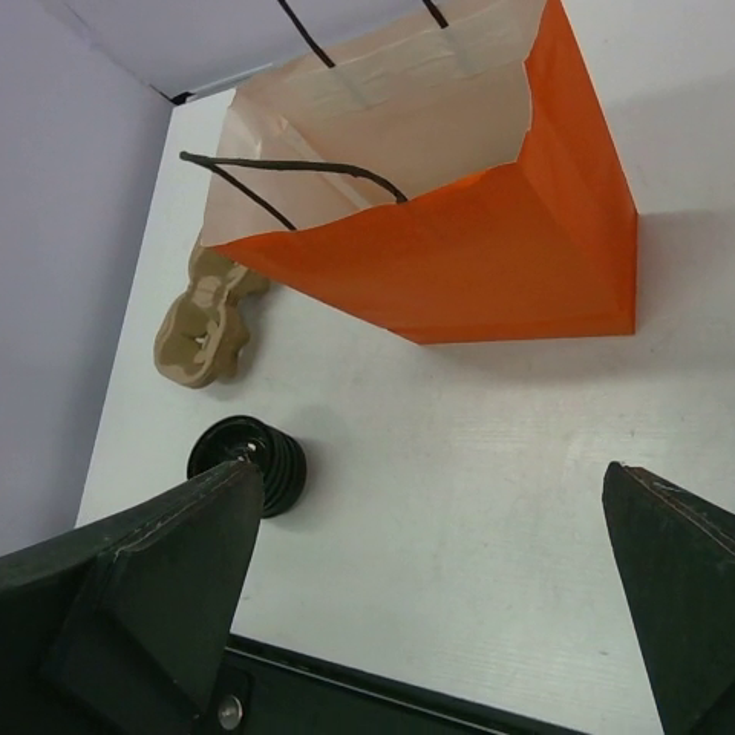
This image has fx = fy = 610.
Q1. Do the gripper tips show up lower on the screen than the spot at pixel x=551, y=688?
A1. No.

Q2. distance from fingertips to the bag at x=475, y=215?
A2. 18.0cm in a straight line.

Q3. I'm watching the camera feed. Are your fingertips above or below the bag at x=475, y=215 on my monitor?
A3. In the image, the fingertips are below the bag at x=475, y=215.

